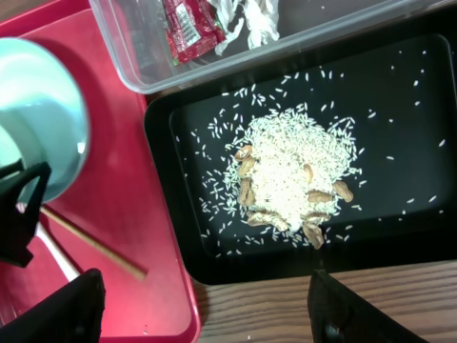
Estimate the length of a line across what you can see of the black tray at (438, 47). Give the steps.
True size ≈ 19.7 cm
Edges: (312, 50), (375, 266)
Size in pixels = √((375 - 312)² + (266 - 50)²) = 225 px
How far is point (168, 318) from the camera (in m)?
0.369
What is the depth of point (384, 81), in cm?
26.0
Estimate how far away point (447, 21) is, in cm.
22.8
